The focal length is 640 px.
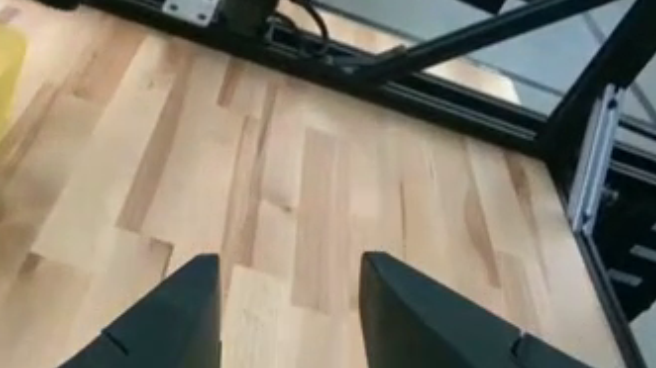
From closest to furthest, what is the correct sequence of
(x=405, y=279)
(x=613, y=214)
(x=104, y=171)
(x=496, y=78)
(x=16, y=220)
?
(x=405, y=279) → (x=16, y=220) → (x=104, y=171) → (x=613, y=214) → (x=496, y=78)

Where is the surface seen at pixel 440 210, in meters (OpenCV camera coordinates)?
(0.097, 0.023, 0.589)

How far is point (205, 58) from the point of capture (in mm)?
627

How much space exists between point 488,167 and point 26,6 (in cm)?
48.2

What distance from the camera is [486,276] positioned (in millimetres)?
546

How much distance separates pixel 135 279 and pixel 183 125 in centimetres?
17.5

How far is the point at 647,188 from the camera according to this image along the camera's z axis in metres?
0.749

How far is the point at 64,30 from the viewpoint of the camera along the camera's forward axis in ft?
1.868

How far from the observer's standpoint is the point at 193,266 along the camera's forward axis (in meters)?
0.095

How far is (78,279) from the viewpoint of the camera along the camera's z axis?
38.1 cm

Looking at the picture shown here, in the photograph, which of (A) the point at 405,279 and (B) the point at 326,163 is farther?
(B) the point at 326,163

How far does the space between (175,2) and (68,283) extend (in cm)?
36.3

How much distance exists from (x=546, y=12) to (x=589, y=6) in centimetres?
3.7

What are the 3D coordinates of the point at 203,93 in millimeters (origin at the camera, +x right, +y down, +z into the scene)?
(-116, -83, 581)

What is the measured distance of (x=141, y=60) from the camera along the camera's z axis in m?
0.583

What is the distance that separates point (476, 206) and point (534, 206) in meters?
0.074

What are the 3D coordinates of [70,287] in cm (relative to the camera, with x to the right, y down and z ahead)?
(-15.7, 6.4, 37.6)

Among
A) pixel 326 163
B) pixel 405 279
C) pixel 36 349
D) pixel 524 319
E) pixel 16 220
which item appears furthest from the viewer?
pixel 326 163

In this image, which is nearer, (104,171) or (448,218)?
(104,171)

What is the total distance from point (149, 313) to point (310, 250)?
0.408m

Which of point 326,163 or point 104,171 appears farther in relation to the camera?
point 326,163

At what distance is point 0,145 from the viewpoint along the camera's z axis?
1.430 ft

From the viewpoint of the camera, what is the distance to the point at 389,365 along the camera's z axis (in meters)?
0.094
